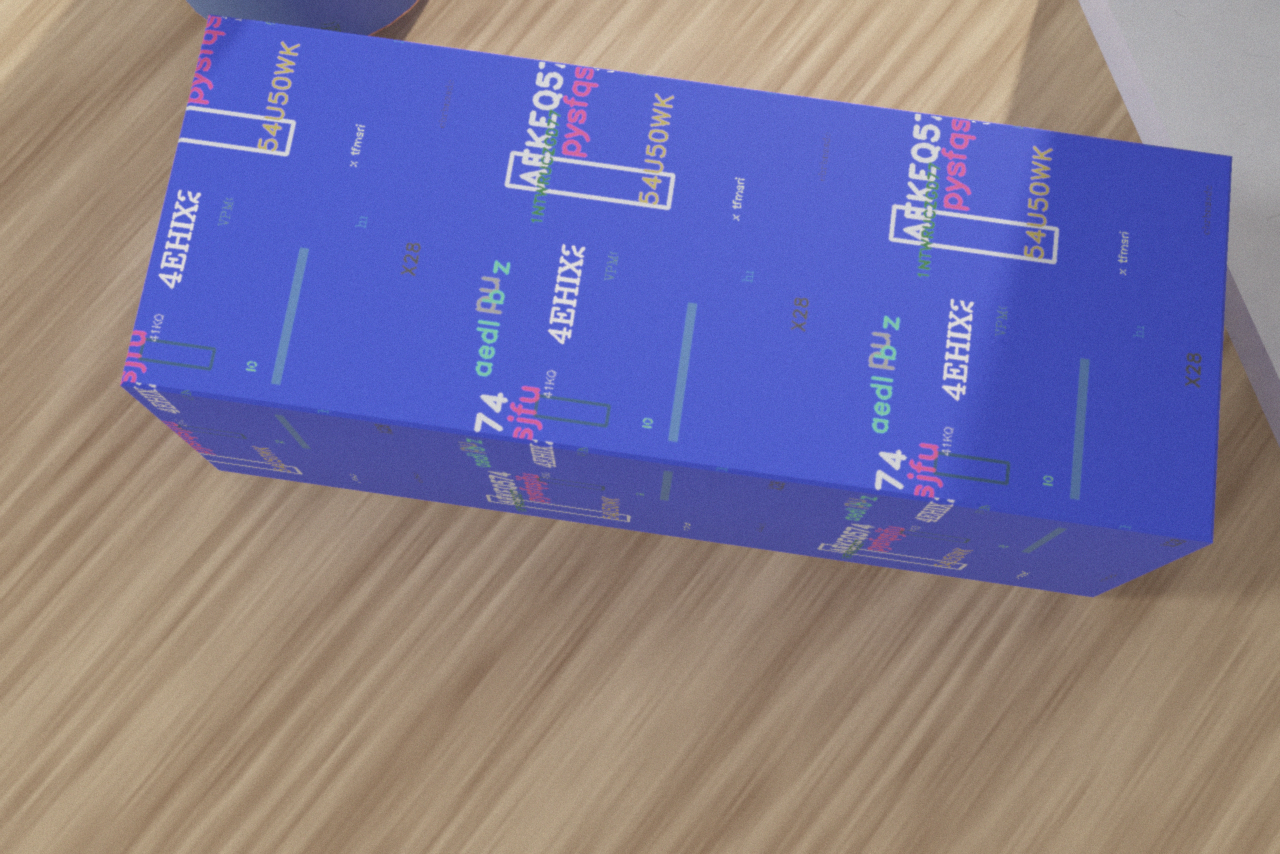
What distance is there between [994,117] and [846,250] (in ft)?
0.36

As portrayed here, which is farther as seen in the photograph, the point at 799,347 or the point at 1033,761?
the point at 1033,761

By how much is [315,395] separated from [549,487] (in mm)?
56

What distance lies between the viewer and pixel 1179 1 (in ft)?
1.20

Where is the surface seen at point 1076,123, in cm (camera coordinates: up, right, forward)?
(7.5, 10.8, 37.3)

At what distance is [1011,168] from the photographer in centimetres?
29.0

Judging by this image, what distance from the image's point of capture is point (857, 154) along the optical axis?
11.44 inches

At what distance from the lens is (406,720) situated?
1.098 ft

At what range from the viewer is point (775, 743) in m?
0.33

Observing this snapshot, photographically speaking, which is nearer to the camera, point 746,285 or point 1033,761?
point 746,285

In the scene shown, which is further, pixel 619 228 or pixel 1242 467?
pixel 1242 467

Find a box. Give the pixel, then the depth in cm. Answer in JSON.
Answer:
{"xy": [690, 309], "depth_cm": 28.2}

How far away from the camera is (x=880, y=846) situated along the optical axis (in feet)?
1.08

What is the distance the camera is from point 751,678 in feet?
1.11

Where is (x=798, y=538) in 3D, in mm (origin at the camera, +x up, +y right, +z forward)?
(-24, 34, 326)

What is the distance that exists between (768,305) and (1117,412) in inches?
2.65

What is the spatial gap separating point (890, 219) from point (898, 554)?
7.8cm

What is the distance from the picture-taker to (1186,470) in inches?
10.87
